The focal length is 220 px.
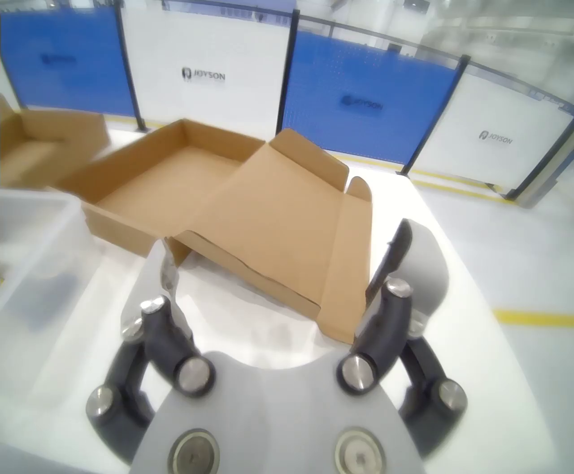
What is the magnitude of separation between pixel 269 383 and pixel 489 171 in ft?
11.801

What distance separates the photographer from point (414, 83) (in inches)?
73.58

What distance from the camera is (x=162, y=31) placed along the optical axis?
5.613 ft

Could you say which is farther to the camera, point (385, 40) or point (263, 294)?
point (385, 40)

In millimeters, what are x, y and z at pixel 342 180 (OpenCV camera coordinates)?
(145, -113, 502)

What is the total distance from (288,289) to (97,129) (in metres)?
0.535

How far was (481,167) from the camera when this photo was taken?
2427 mm

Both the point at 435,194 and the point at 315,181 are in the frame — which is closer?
the point at 315,181

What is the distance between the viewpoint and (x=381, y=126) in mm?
2162

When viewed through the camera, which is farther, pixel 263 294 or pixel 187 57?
pixel 187 57

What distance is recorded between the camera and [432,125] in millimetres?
2121

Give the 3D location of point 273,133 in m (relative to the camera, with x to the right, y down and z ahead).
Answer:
(-0.075, -1.017, 2.279)

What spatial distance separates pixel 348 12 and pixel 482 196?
253.9 centimetres

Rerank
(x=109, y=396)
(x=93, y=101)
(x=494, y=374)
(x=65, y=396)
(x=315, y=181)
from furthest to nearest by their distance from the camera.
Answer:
(x=93, y=101), (x=315, y=181), (x=494, y=374), (x=65, y=396), (x=109, y=396)

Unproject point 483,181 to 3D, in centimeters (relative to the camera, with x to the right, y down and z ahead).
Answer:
(257.9, -60.6, 256.8)

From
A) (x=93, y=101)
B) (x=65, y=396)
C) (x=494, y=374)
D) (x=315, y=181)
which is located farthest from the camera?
(x=93, y=101)

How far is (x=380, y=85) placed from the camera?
1900mm

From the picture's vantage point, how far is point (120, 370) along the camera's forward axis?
2.84 inches

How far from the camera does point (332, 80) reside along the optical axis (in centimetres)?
189.3

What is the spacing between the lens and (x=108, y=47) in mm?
1796

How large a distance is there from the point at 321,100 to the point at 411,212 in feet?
6.387

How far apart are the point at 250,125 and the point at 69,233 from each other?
7.528ft

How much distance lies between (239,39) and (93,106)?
5.777 feet
